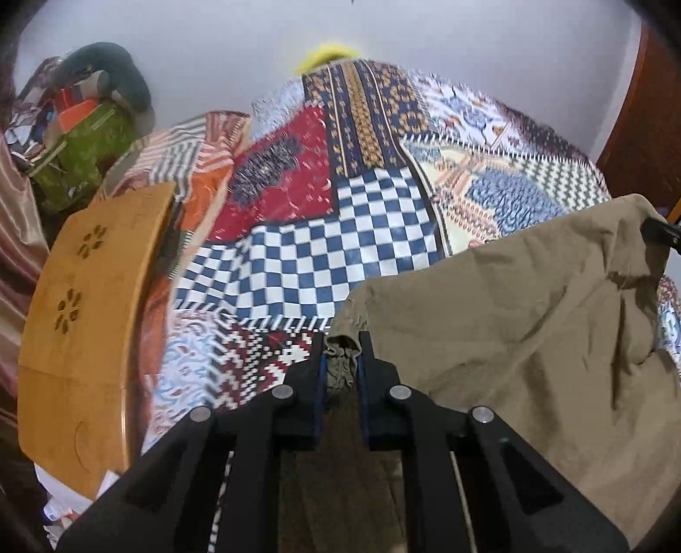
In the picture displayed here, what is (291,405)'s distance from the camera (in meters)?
0.07

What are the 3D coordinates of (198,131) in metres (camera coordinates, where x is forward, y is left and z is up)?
(0.536, 0.360, 0.365)

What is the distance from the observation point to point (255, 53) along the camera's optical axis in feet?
2.64

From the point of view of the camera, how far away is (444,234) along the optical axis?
0.770 feet

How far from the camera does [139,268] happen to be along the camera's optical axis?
0.962ft

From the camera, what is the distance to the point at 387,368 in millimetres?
90

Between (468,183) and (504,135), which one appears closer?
(468,183)

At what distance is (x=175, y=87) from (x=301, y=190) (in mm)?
1193

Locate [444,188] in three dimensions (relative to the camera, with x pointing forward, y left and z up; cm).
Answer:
(25.0, -10.6, 9.0)

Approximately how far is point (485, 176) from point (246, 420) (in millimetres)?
313

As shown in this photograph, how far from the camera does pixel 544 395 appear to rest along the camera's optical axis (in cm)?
12.3

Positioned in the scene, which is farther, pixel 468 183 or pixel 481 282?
pixel 468 183

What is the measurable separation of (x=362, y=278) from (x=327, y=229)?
59mm

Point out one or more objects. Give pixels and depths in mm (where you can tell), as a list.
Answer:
- khaki cotton pants (538, 341)
- patchwork bedspread (319, 254): 245 mm

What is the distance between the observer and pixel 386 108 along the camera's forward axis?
334mm

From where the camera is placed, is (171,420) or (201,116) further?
(201,116)

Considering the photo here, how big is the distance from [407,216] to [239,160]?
268mm

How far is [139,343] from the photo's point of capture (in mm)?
263
